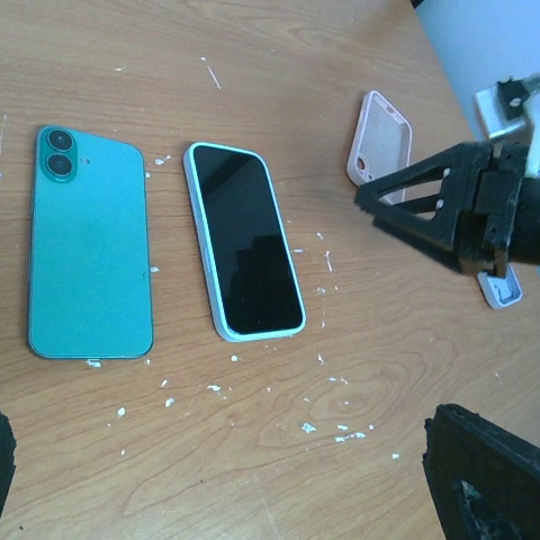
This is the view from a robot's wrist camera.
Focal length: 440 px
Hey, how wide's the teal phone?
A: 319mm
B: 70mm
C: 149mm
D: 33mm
B: 70mm
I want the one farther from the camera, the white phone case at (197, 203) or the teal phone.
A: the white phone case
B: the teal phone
A: the white phone case
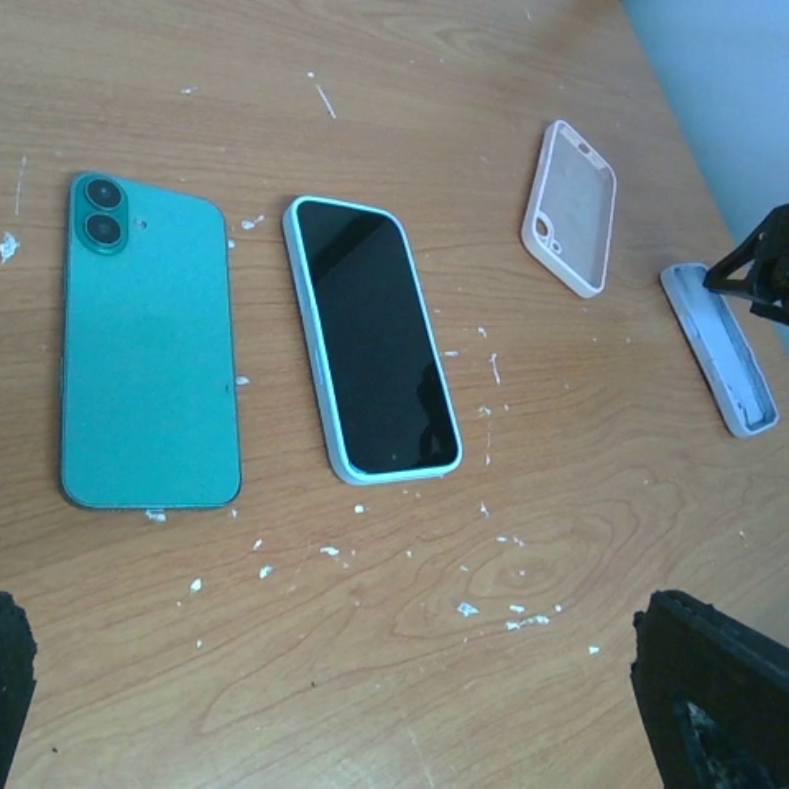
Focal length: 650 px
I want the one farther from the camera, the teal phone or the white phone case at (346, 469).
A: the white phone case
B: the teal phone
A: the white phone case
